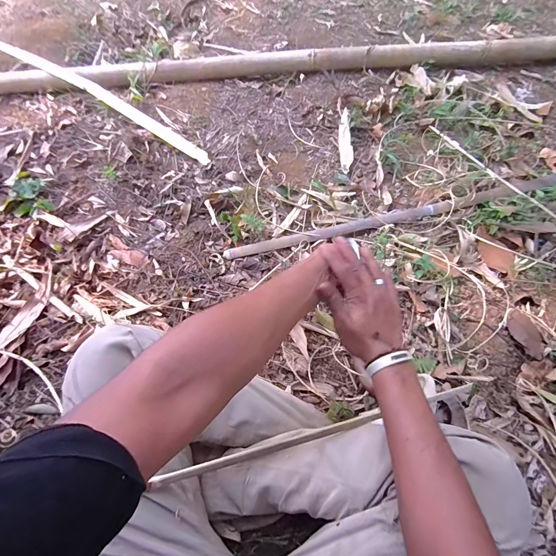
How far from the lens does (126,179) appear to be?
0.936 metres

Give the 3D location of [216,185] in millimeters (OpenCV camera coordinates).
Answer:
(-176, -264, 932)

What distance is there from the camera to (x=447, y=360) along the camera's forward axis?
0.639 meters

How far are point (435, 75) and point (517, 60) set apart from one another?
1.120ft

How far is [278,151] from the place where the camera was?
96.6cm

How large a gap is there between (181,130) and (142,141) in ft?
0.413

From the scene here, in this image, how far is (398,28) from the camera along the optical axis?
53.70 inches

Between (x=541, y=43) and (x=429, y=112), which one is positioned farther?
(x=541, y=43)

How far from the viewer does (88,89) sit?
1.121 meters

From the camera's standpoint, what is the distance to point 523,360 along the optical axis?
656mm

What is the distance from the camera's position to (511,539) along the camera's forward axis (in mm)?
351

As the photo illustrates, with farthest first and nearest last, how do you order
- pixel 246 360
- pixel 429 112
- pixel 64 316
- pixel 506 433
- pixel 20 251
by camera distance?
pixel 429 112 → pixel 20 251 → pixel 64 316 → pixel 506 433 → pixel 246 360

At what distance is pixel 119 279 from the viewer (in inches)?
30.41

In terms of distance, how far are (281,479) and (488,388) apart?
1.384 feet

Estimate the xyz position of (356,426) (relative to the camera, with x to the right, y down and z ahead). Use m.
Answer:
(0.111, 0.209, 0.458)

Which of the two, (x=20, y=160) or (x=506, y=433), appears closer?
(x=506, y=433)

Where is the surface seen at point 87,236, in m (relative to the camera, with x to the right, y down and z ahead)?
(-0.485, -0.106, 0.828)

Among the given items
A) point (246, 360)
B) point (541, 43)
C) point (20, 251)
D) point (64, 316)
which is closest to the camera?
point (246, 360)

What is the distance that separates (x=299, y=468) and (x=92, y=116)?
1218mm

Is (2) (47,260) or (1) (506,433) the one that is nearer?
(1) (506,433)

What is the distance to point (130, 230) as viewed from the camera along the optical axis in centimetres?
85.4

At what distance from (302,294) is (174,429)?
199 mm

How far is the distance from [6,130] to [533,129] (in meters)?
1.718
